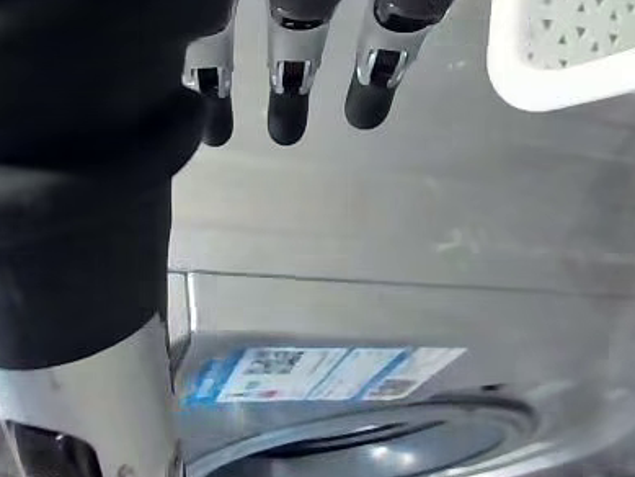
### How far from the spot at x=523, y=75 is the spot at x=51, y=347?
a. 21.9 centimeters
b. 32.9 centimeters
c. 49.5 centimeters
a

### Quick one: depth of the spot at x=51, y=347?
a. 1.3 centimeters
b. 5.6 centimeters
c. 3.4 centimeters
d. 2.1 centimeters
b

### Could you estimate how far the spot at x=224, y=371 is from the camera?
a. 22.1 centimeters
b. 14.8 centimeters
a

### Camera distance of the spot at x=523, y=75?
a. 22.3 centimeters
b. 5.7 centimeters
c. 14.2 centimeters
d. 9.0 centimeters
a

### Please tell me the depth of the spot at x=126, y=317 as seen from the camera.
a. 10.8 centimeters
b. 6.0 centimeters
b

